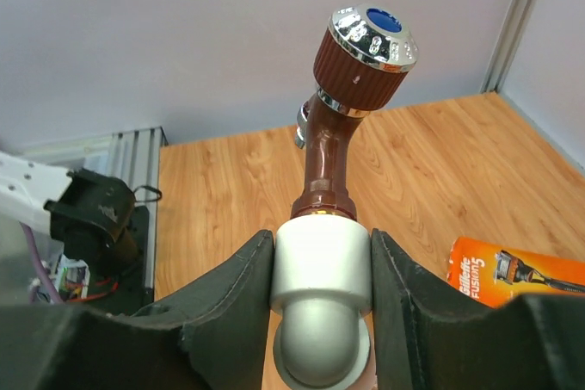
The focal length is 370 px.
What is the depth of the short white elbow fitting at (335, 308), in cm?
12.9
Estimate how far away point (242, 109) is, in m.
0.734
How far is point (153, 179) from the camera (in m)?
0.629
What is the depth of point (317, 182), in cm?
15.0
